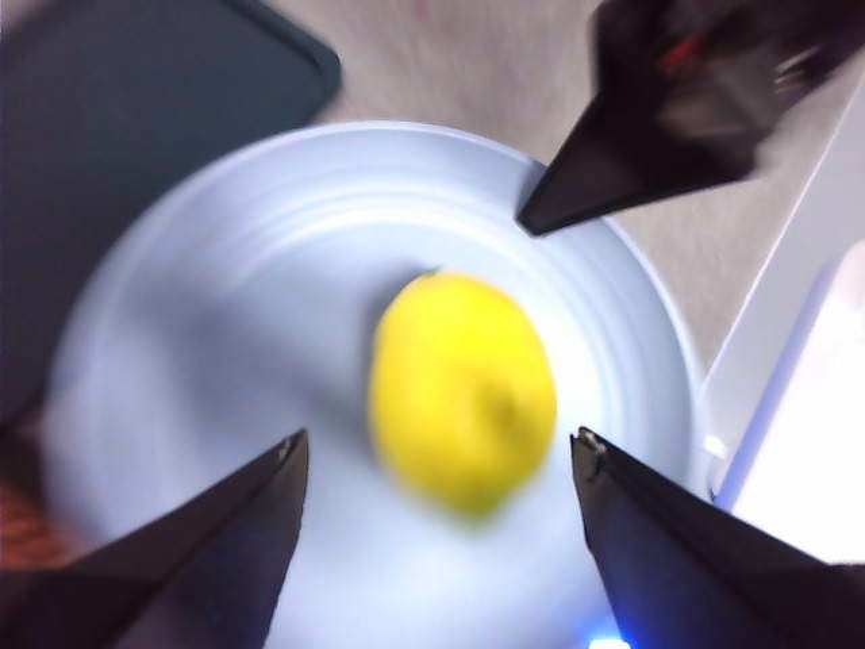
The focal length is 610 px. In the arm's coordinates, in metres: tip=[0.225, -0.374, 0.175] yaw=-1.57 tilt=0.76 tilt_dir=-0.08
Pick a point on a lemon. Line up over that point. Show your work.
Lemon: pixel (461, 377)
Spot straight below the gripper: (417, 520)
Gap right in the picture ≈ 0.011 m
Gap up in the picture ≈ 0.037 m
Picture right, in the arm's axes = (cos(yaw), sin(yaw)) = (cos(-1.57), sin(-1.57)) = (0.001, -1.000)
Picture up, in the arm's axes = (-sin(yaw), cos(yaw)) = (1.000, 0.001)
Move = gap right × picture right + gap up × picture up = 0.011 × (0.001, -1.000) + 0.037 × (1.000, 0.001) = (0.037, -0.011) m
New position = tip + move = (0.225, -0.374) + (0.037, -0.011) = (0.262, -0.385) m
Distance to move = √(0.037² + (-0.011)²) = 0.039 m
Lined up already (within 0.02 m)? 0.039 ≥ 0.02, so no
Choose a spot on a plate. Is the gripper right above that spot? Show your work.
Plate: pixel (218, 337)
Spot straight below the gripper: (417, 520)
Gap right in the picture ≈ -0.075 m
Gap up in the picture ≈ 0.056 m
Picture right, in the arm's axes = (cos(yaw), sin(yaw)) = (cos(-1.57), sin(-1.57)) = (0.001, -1.000)
Picture up, in the arm's axes = (-sin(yaw), cos(yaw)) = (1.000, 0.001)
Move = gap right × picture right + gap up × picture up = -0.075 × (0.001, -1.000) + 0.056 × (1.000, 0.001) = (0.056, 0.075) m
New position = tip + move = (0.225, -0.374) + (0.056, 0.075) = (0.281, -0.299) m
Distance to move = √(0.056² + 0.075²) = 0.094 m
Lined up (within 0.02 m)? 0.094 ≥ 0.02, so no
